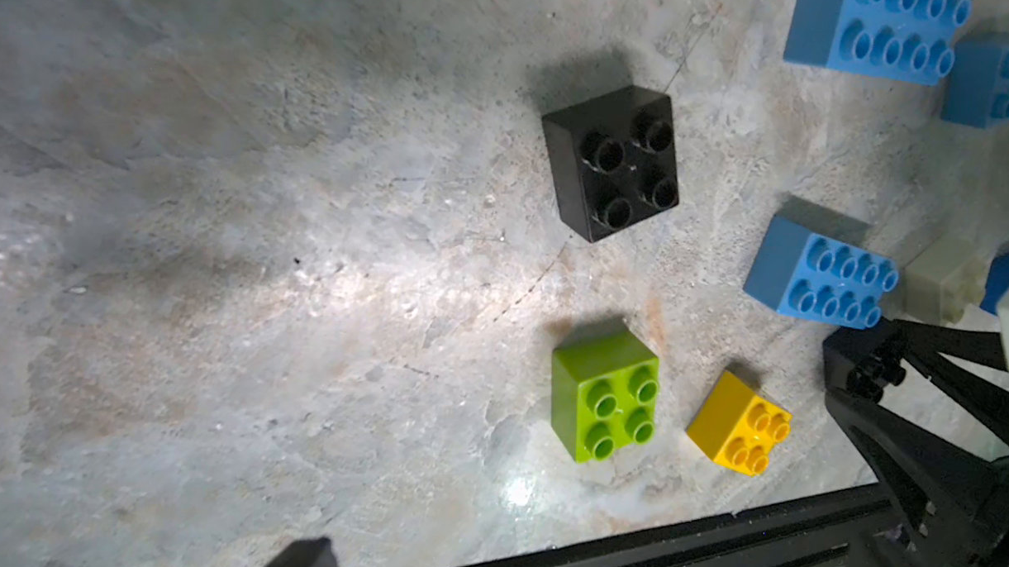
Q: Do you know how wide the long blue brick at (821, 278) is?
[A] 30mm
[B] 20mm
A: [A] 30mm
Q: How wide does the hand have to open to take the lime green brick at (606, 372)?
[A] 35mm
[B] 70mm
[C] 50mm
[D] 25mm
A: [A] 35mm
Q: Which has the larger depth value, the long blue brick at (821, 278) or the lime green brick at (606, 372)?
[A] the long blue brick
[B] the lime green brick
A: [A] the long blue brick
